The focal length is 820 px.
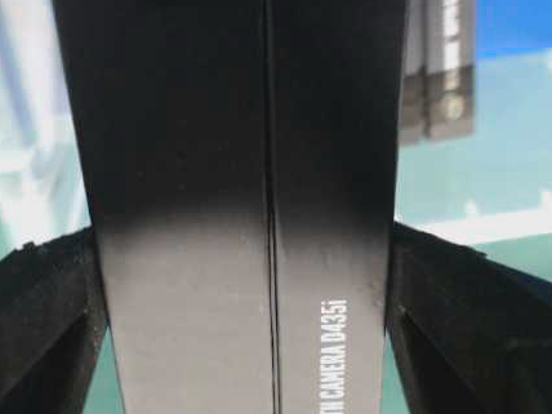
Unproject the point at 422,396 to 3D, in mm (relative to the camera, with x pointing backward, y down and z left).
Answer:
(-135, 31, -24)

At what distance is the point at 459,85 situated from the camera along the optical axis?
342 mm

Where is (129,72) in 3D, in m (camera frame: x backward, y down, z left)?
(-0.118, -0.019, 0.021)

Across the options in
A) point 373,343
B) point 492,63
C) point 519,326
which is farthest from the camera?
point 492,63

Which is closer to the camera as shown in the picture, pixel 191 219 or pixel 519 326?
pixel 519 326

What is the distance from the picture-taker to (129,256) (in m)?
0.14

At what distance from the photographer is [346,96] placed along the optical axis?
122 mm

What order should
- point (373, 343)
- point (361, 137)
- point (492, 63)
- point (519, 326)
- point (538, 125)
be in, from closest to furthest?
point (519, 326)
point (361, 137)
point (373, 343)
point (538, 125)
point (492, 63)

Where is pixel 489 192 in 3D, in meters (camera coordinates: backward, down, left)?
(-0.347, -0.006, -0.089)

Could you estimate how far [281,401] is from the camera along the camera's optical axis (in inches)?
6.19

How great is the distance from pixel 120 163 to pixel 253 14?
0.03 m

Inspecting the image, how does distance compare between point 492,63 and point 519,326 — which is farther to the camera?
point 492,63

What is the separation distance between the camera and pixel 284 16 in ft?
0.38

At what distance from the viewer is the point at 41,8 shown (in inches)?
13.09

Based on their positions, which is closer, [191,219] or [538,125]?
[191,219]

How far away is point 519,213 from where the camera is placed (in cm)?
33.2

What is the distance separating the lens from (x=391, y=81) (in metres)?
0.12

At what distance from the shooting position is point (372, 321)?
147 millimetres

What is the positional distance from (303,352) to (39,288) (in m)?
0.05

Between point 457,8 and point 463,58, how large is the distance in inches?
0.83

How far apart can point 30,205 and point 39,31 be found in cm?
7.6

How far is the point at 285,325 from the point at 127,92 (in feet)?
0.17
